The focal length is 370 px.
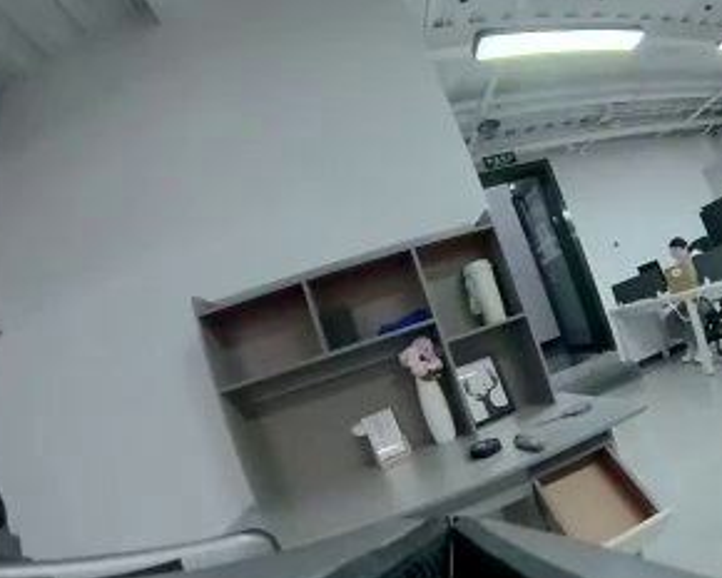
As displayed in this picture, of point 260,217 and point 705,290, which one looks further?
point 705,290

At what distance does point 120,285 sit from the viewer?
1.25 metres

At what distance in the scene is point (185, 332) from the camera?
1.18 m

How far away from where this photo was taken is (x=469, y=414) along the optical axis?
3.063 feet

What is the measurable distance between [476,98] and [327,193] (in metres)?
2.29

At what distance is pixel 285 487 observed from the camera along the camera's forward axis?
103.6 centimetres

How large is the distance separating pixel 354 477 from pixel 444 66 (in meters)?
2.65

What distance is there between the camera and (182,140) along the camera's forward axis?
4.405 ft

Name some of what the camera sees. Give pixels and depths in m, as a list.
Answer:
- drawer (603, 499): 0.584 m

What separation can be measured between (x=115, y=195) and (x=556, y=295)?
4177 mm

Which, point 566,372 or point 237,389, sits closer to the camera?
point 237,389

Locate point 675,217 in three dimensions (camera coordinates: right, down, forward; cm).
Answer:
(370.0, -98.3, 351.4)

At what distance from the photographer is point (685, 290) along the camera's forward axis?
228.8cm

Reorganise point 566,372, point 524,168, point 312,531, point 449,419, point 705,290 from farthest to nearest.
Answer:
point 524,168
point 566,372
point 705,290
point 449,419
point 312,531

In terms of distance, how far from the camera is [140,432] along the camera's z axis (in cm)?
113.0

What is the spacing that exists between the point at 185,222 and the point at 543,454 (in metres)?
1.26

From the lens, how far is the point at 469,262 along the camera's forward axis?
1.15 metres

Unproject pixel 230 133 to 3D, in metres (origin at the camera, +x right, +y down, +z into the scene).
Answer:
(-0.475, -0.552, 1.326)
